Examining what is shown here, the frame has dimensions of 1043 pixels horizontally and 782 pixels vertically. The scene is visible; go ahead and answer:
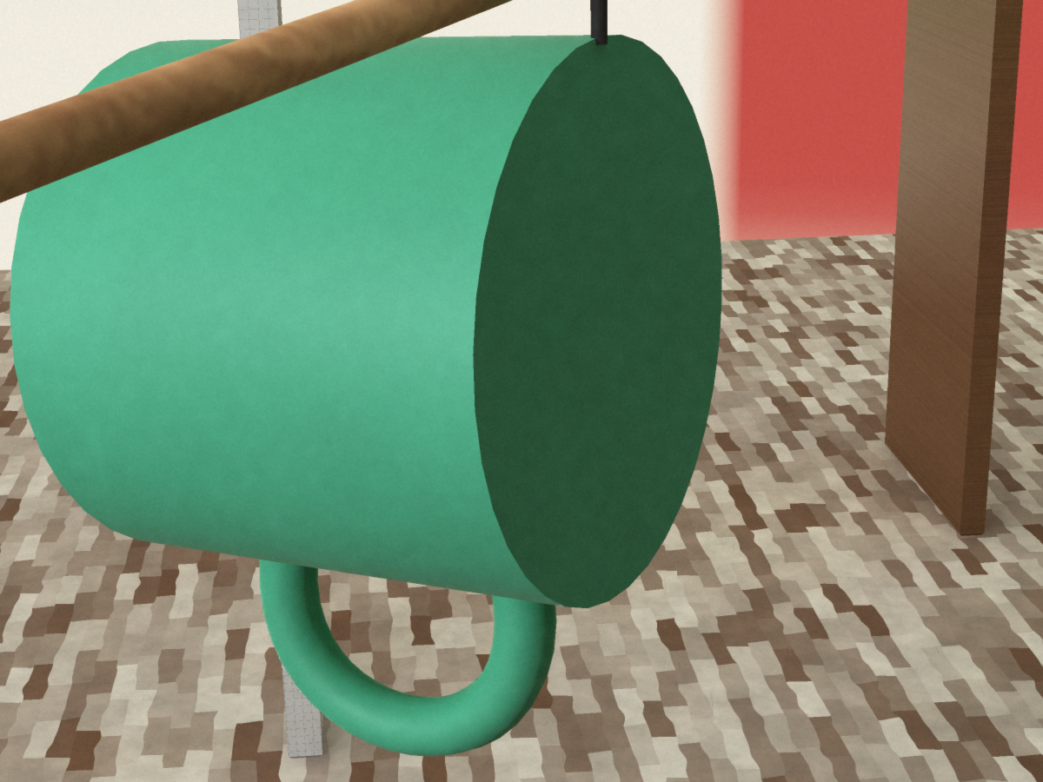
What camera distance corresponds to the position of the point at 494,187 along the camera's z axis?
0.228 m

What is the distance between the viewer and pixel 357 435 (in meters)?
0.238

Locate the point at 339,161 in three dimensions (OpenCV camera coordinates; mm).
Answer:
(-25, -31, 241)

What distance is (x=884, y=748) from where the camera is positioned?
2.058m

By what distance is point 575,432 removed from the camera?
0.254 meters

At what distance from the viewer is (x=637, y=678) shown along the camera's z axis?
222.9cm

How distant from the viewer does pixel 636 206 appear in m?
0.265

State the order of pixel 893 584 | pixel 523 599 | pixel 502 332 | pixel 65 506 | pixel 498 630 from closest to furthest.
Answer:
pixel 502 332, pixel 523 599, pixel 498 630, pixel 893 584, pixel 65 506

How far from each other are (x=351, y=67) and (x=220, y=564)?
2.375m

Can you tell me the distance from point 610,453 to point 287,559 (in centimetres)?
5.2

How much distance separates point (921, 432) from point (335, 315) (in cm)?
262.7

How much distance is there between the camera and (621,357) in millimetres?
265

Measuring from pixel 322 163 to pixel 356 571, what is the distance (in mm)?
64

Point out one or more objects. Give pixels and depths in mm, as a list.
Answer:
- mug (391, 343): 231 mm

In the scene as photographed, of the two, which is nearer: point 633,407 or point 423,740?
point 633,407

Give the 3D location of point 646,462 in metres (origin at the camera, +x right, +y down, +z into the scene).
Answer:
(0.019, 0.011, 0.276)

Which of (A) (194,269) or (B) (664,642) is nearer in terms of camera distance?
(A) (194,269)

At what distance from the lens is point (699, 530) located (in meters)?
2.662
